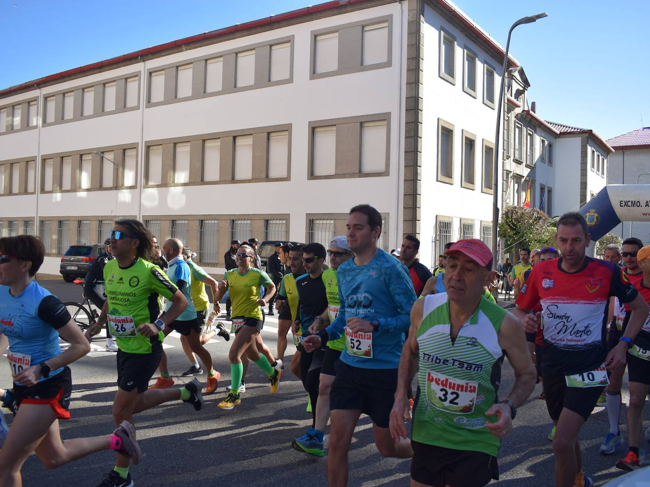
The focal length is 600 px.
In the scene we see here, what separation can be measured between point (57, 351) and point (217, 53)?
24978 millimetres

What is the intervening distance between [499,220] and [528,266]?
1821 cm

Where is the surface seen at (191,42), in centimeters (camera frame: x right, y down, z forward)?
(-613, -928, 2744)

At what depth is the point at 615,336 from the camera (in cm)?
666

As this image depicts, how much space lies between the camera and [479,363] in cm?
275

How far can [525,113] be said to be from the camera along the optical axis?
35188 millimetres

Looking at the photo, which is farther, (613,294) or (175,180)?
(175,180)

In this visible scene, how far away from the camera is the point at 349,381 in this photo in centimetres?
392

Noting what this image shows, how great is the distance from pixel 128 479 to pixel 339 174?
19.8 metres

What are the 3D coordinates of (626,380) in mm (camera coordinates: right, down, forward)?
(4559, 2077, 9028)

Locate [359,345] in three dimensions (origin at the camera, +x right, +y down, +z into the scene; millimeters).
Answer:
(230, 672, 3940)

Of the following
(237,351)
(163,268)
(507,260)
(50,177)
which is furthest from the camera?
(50,177)

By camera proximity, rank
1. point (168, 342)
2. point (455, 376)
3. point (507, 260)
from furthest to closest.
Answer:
point (507, 260)
point (168, 342)
point (455, 376)

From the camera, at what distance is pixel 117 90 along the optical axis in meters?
30.6

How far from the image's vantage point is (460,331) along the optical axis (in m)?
2.80

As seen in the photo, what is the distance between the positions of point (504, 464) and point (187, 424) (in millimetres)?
3077

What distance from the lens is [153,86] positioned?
95.7 feet

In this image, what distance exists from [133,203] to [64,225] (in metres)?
6.42

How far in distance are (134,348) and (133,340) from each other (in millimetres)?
66

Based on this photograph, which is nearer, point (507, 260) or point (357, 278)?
point (357, 278)

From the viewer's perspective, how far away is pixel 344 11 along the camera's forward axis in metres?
23.2

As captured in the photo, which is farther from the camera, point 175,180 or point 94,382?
point 175,180

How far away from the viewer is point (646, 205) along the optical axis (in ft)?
55.9
